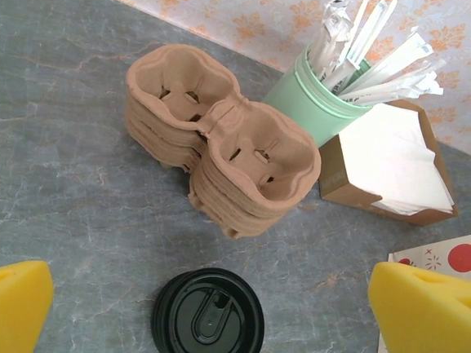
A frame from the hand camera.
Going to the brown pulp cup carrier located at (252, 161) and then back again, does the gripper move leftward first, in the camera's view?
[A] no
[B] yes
[A]
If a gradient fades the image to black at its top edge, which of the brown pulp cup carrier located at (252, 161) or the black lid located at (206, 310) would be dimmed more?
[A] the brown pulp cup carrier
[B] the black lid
[A]
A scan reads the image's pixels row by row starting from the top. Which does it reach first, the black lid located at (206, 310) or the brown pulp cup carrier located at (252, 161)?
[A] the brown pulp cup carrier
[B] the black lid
[A]
